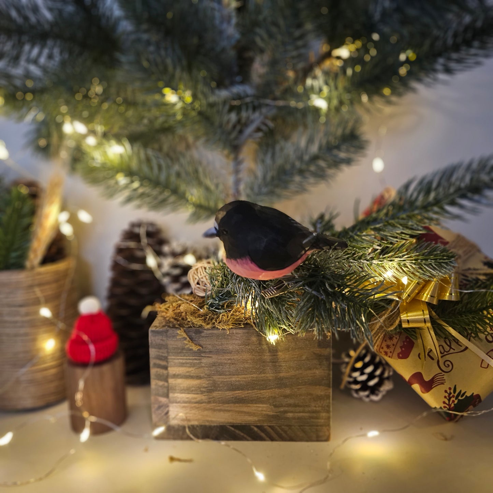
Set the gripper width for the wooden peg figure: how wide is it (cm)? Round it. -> 5 cm
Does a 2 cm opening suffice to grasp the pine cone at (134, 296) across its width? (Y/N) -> N
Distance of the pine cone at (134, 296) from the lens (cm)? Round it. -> 71 cm
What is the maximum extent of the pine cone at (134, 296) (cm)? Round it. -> 17 cm
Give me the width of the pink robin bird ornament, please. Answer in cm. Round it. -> 5 cm
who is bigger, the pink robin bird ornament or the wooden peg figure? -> the wooden peg figure
